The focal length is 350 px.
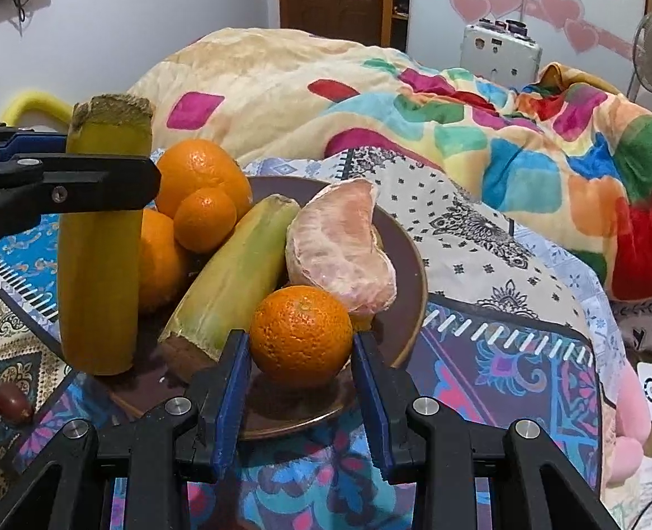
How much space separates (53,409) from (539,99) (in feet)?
3.550

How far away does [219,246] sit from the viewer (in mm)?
165

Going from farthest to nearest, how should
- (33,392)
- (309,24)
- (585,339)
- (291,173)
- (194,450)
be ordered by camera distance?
1. (309,24)
2. (291,173)
3. (585,339)
4. (33,392)
5. (194,450)

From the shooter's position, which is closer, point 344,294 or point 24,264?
point 344,294

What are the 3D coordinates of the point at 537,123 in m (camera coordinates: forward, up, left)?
(0.688, 0.343, -0.532)

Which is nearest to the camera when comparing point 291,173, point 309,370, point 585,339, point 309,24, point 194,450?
point 194,450

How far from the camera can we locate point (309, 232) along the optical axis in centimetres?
15.9

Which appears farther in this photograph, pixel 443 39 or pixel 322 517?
pixel 443 39

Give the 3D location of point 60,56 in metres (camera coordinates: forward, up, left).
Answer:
(0.824, 0.783, 0.974)

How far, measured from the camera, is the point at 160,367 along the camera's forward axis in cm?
14.3

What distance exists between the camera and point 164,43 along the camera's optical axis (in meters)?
1.339

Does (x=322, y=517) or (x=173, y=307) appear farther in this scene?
(x=173, y=307)

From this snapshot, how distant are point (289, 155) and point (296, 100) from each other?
0.139 metres

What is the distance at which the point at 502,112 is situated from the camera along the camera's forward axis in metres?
0.705

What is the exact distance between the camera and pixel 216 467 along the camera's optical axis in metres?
0.063

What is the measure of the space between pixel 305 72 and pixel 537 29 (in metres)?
1.581

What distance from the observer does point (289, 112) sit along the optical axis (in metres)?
0.460

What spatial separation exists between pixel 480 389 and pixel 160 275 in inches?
6.51

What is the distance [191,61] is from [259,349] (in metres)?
0.680

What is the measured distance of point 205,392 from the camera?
8.2 centimetres

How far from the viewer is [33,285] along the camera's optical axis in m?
0.184

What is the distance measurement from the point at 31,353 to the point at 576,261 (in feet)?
1.702

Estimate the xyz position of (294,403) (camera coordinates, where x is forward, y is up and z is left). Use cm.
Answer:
(12.8, -5.4, 1.2)
